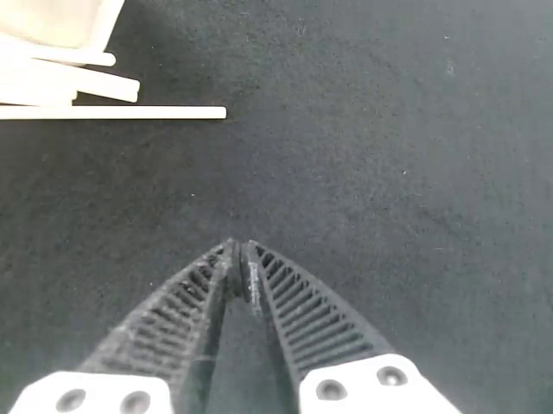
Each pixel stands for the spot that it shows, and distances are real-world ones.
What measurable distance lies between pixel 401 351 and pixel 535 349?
0.250 ft

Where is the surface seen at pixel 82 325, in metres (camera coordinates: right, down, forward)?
(-0.073, 0.048, 0.151)

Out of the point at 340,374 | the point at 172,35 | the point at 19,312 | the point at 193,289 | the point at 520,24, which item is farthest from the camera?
the point at 520,24

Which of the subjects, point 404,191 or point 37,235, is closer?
point 37,235

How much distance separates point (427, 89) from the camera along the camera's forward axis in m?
0.238

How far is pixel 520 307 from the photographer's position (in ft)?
0.670

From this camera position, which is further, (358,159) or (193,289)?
(358,159)

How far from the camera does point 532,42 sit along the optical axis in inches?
10.91

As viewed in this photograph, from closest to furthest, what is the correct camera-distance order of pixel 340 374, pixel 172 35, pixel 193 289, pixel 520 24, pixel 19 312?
pixel 340 374
pixel 193 289
pixel 19 312
pixel 172 35
pixel 520 24

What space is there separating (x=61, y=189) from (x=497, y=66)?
0.269 meters

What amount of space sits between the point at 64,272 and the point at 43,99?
0.253ft

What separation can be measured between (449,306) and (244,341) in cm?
10.4

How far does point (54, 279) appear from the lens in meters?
0.154

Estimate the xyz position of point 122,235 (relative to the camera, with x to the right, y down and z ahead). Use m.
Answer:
(-0.063, 0.014, 0.166)

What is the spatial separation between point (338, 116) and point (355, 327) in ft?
0.470

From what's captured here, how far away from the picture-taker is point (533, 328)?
0.202m

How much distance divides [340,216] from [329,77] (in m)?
0.083

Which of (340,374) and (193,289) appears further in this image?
(193,289)

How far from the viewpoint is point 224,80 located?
204 millimetres

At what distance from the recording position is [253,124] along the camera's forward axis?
0.200 metres

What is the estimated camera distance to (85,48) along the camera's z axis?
0.178 m

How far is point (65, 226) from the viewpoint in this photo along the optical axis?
161 millimetres

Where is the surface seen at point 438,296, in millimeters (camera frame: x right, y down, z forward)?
(82, 47, 195)
